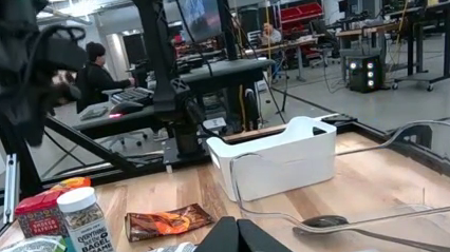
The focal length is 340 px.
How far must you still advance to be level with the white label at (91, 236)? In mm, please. It's 268 mm.
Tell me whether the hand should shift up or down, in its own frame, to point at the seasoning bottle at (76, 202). In the gripper's own frame, the vertical direction toward the seasoning bottle at (76, 202) is down.
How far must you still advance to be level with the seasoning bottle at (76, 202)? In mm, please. It's 263 mm.
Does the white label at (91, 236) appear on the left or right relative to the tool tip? Left, I think.
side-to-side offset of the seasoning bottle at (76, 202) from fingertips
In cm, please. For the seasoning bottle at (76, 202): 16.0 cm to the left.
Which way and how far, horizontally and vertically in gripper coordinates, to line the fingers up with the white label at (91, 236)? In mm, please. The alignment correction needed for the white label at (91, 236) in the gripper frame is 150 mm to the left and 162 mm down.
